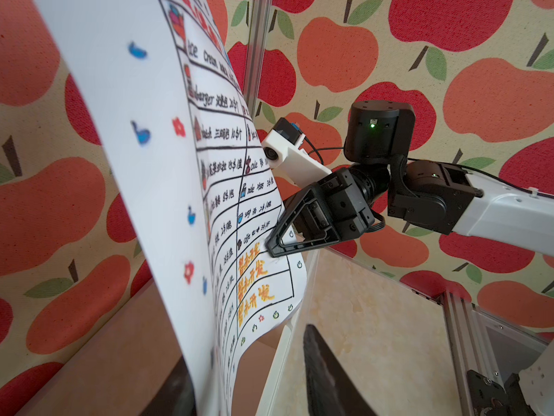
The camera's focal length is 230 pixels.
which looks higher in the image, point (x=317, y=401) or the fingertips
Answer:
The fingertips.
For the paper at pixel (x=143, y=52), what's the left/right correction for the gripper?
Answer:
Left: 2.4 centimetres.
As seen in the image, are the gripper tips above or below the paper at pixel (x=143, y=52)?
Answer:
Below.
